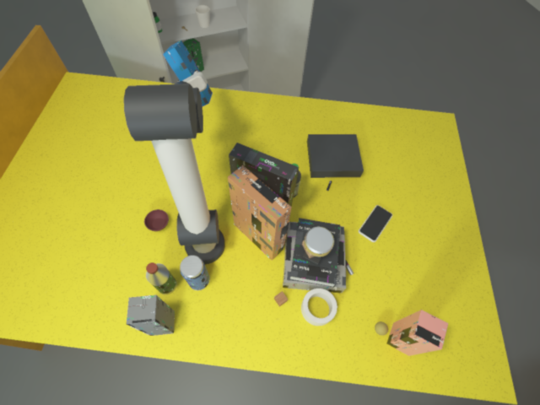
1. What's the depth of the can at column 318, row 241 in this frame in centimeters?
95.9 centimeters
2. Is the book at column 325, row 264 less than 210 centimeters from the camera?
yes
3. At what distance from the camera does the box at column 418, row 333 appear in centimeters?
82.4 centimeters
4. Check the photo: how much farther is the spot at column 87, row 153 than the spot at column 337, row 247 in centimeters?
26.3 centimeters
5. Need depth of the spot at column 290, row 82 from the camera. (Unit: centimeters)
201.9 centimeters
6. Find the distance between the spot at column 175, row 404 and the camera. (Unit: centimeters)
149.0 centimeters
7. What distance separates the spot at column 342, row 294 from the camera in centimeters?
106.8 centimeters
